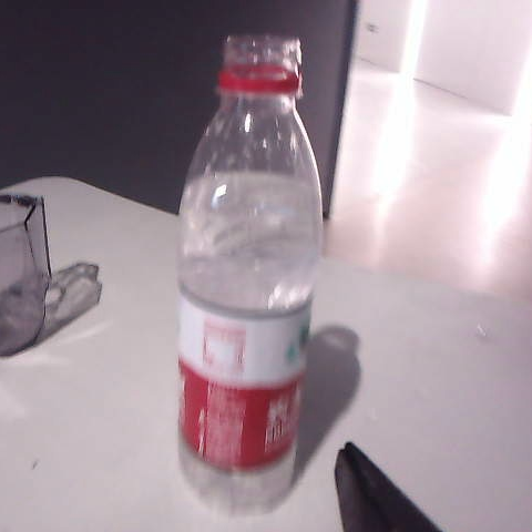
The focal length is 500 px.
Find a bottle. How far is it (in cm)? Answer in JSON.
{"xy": [251, 204], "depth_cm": 19.4}
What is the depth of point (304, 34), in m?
1.945
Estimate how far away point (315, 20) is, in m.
1.958
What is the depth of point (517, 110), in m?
4.400
